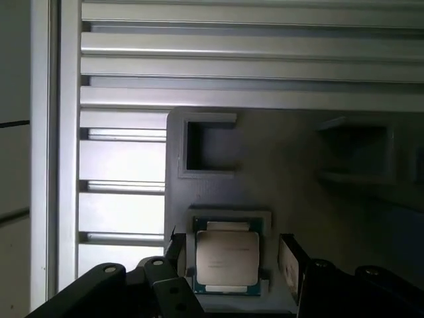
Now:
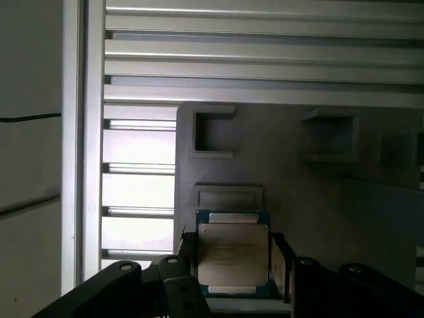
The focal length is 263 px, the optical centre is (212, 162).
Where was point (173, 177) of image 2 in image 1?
[163, 197]
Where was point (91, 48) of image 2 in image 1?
[65, 43]
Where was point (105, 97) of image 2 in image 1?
[82, 101]
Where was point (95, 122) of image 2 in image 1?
[70, 132]
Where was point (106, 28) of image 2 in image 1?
[83, 18]
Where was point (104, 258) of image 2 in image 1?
hidden
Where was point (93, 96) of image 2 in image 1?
[68, 101]
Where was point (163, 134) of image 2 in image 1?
[151, 146]
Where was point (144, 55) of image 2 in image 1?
[129, 51]
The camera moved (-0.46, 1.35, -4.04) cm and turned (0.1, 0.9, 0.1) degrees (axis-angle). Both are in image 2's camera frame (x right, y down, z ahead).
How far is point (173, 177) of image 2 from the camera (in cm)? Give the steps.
Same point in image 1: (163, 197)
Lens distortion: small
With the camera's turn undone = (163, 197) rotated by (-0.1, -0.9, -0.1) degrees = (159, 198)
Parallax in y = 198 - 177 = 21 px
Pixels from centre = 198 - 162 = 36 px
Depth = (focal length * move down - pixels from centre * move ahead) / parallax = (263 * 1.35 - 36 * (-4.04)) / 21 = (355.05 - (-145.44)) / 21 = 500.49 / 21 = 23.8 cm
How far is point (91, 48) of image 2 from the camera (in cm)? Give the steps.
Same point in image 1: (65, 43)
Lens distortion: small
With the camera's turn undone = (65, 43) rotated by (-0.1, -0.9, -0.1) degrees = (59, 43)
Parallax in x = 59 - 91 = -32 px
Pixels from centre = 59 - 212 = -153 px
Depth = (focal length * move right - pixels from centre * move ahead) / parallax = (263 * (-0.46) - (-153) * (-4.04)) / (-32) = (-120.98 - 618.12) / (-32) = -739.1 / (-32) = 23.1 cm
